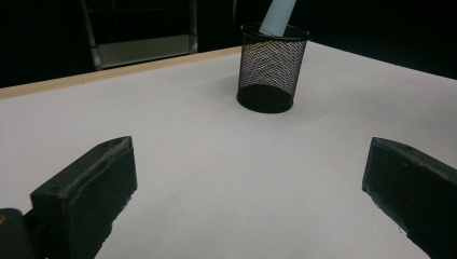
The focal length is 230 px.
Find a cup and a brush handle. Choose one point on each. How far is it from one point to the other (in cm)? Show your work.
Cup: pixel (273, 67), depth: about 28.2 cm
Brush handle: pixel (276, 16), depth: about 27.5 cm
Offset across the image: about 5.8 cm
Depth offset = 28.2 - 27.5 = 0.7 cm
Straight-line distance = sqrt(offset across the image^2 + depth offset^2) = sqrt(5.8^2 + 0.7^2) = 5.8 cm
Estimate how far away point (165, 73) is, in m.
0.403
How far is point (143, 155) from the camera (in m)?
0.230
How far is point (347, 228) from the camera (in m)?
0.180
